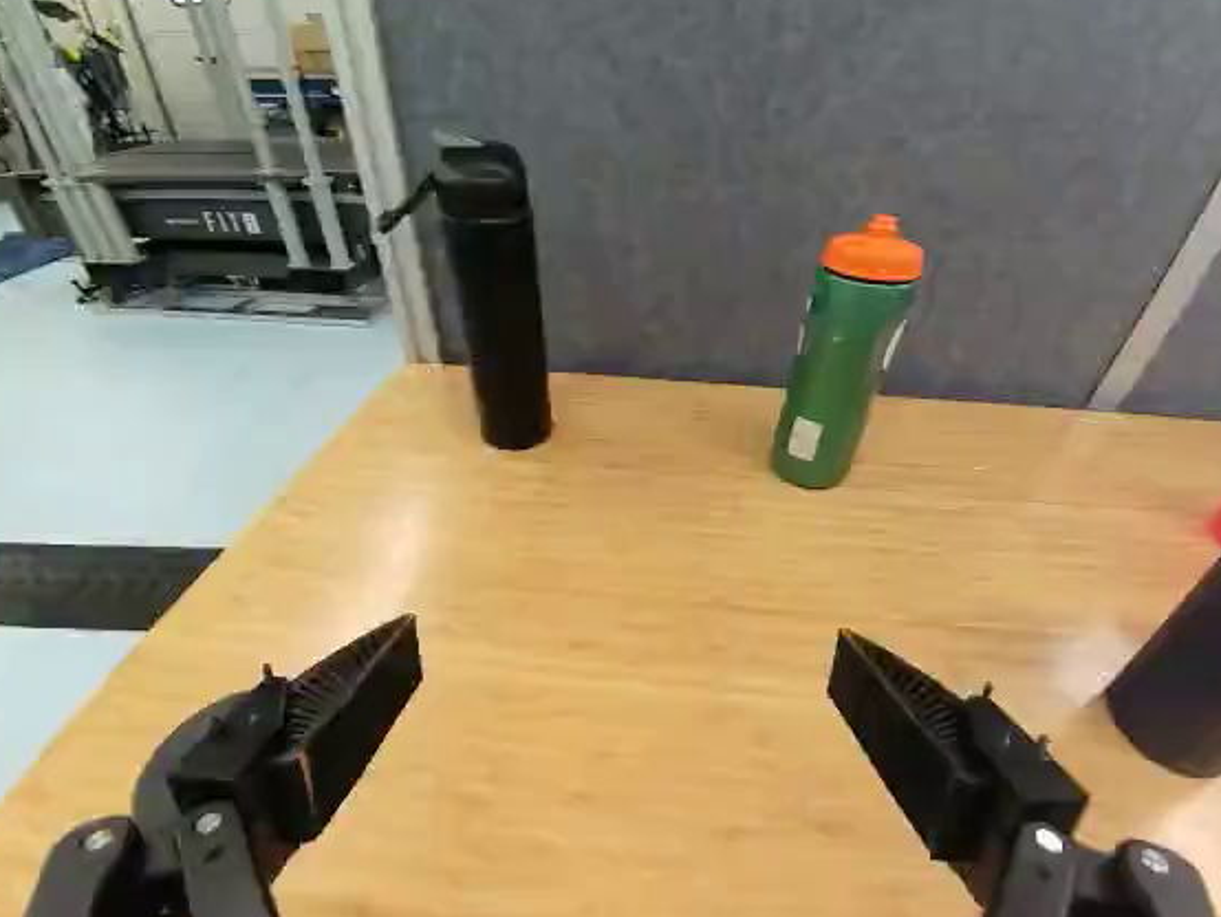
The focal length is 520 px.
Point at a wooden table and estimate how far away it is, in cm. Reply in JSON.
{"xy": [607, 805], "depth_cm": 27.3}
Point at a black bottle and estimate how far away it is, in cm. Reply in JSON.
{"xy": [492, 298], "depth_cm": 41.2}
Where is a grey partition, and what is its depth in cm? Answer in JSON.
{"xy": [651, 146], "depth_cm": 50.0}
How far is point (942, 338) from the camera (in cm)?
58.9
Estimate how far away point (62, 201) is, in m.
2.032
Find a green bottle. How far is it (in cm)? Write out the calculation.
Position in the image: (849, 373)
Edges: (796, 486), (887, 214)
Span in the image = √((887 - 796)² + (486 - 214)²) = 287 px
True span ≈ 21.2 cm
Depth = focal length × true span / span in the image = 520 × 21.2 / 287 = 38.4 cm
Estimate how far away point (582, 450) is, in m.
0.515
